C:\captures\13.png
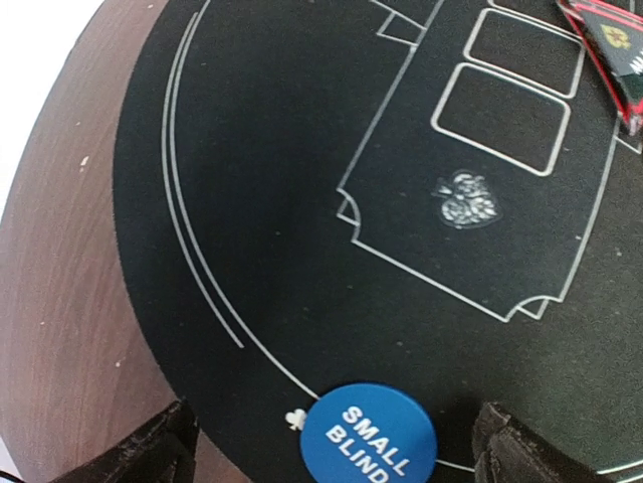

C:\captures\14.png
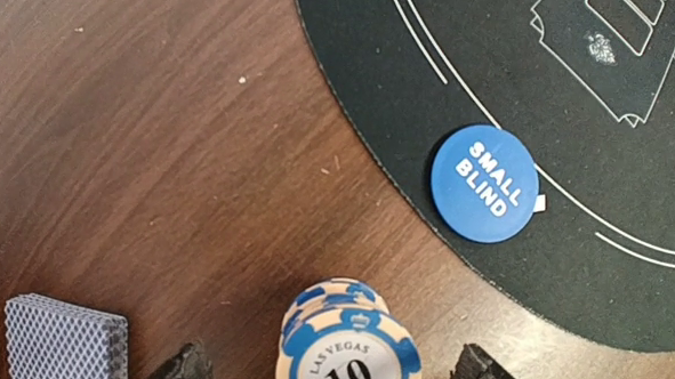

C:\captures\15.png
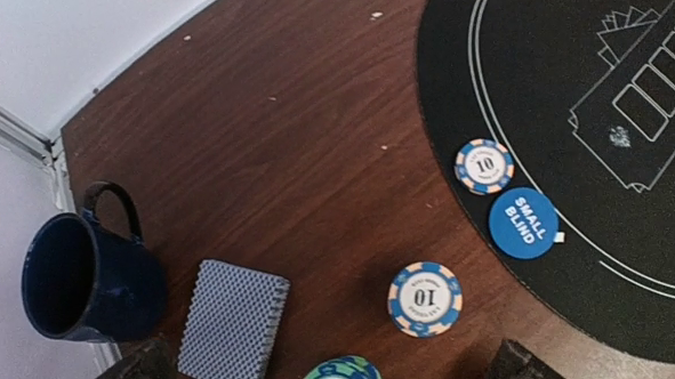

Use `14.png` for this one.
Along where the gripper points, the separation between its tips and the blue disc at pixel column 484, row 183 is 70 mm.
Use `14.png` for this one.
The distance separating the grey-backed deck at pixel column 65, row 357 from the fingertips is 121 mm.
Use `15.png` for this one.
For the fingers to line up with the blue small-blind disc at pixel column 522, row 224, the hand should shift 126 mm to the right.
